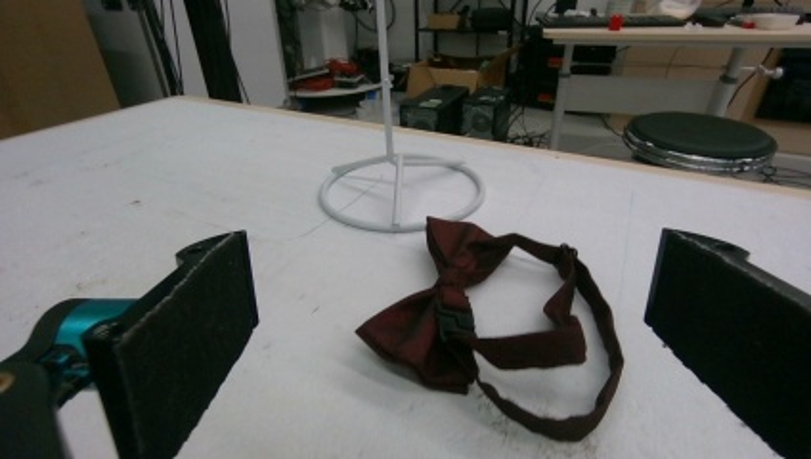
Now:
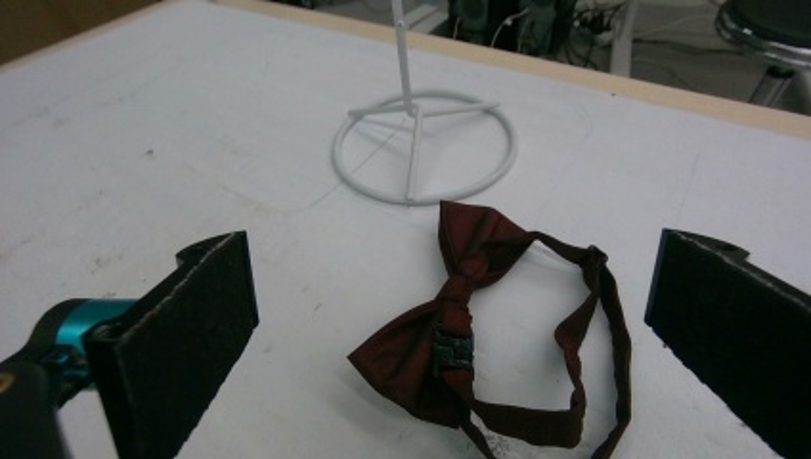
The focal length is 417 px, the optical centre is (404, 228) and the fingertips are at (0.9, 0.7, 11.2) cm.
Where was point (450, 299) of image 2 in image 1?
[446, 284]
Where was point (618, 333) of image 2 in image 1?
[598, 305]
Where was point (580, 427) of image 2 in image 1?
[584, 351]
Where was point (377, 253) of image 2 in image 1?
[370, 266]
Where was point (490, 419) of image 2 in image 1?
[501, 355]
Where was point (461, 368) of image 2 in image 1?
[465, 333]
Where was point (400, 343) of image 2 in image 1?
[404, 320]
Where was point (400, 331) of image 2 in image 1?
[403, 311]
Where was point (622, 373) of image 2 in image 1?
[608, 331]
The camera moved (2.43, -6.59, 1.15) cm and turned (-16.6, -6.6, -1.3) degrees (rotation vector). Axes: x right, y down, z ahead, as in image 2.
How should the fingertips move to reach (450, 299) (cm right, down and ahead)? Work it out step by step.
Match in image 1: (446, 284)
Lens distortion: small
Corrected for the turn = (446, 284) rotated by (16.6, 6.6, 1.3) degrees = (496, 164)
Shift in y = 164 - 299 = -135 px
Pixels from centre = 164 - 228 = -64 px
Depth = (focal length × move down - pixels from centre × move ahead) / shift = (417 × (-6.59) - (-64) × 1.15) / (-135) = (-2748.03 - (-73.6)) / (-135) = -2674.43 / (-135) = 19.8 cm
Right of the camera = (x - centre x) × depth / focal length = (450 - 404) × 19.8 / 417 = 2.2 cm
Down from the camera = (y - centre y) × depth / focal length = (299 - 228) × 19.8 / 417 = 3.4 cm
From the fingertips = (right, down, depth) - fingertips = (2.2, 3.4, 19.8) - (0.9, 0.7, 11.2) = (1.3, 2.7, 8.6) cm
Would the fingertips close on that exact spot? no
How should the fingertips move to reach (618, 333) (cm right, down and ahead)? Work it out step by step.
Match in image 1: (598, 305)
Lens distortion: small
Corrected for the turn = (598, 305) rotated by (16.6, 6.6, 1.3) degrees = (657, 189)
Shift in y = 189 - 333 = -144 px
Pixels from centre = 189 - 228 = -39 px
Depth = (focal length × move down - pixels from centre × move ahead) / shift = (417 × (-6.59) - (-39) × 1.15) / (-144) = (-2748.03 - (-44.85)) / (-144) = -2703.18 / (-144) = 18.8 cm
Right of the camera = (x - centre x) × depth / focal length = (618 - 404) × 18.8 / 417 = 9.6 cm
Down from the camera = (y - centre y) × depth / focal length = (333 - 228) × 18.8 / 417 = 4.7 cm
From the fingertips = (right, down, depth) - fingertips = (9.6, 4.7, 18.8) - (0.9, 0.7, 11.2) = (8.7, 4.0, 7.6) cm
Would the fingertips close on that exact spot? no
